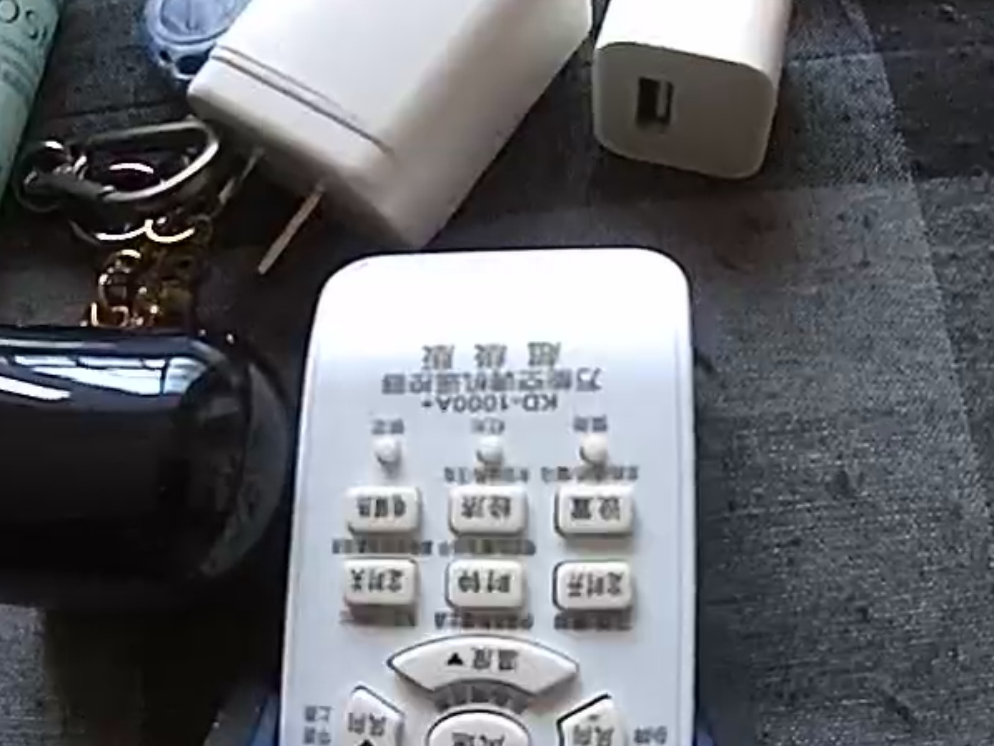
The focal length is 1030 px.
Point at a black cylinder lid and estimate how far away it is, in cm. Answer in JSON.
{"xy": [109, 462], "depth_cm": 11.0}
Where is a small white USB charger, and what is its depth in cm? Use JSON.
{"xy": [695, 37], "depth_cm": 12.8}
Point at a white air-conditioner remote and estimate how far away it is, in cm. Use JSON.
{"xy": [483, 736], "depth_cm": 10.6}
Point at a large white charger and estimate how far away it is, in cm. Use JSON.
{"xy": [393, 47], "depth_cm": 13.3}
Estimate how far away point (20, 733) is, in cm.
12.8
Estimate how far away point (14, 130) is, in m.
0.149
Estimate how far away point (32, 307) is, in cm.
14.9
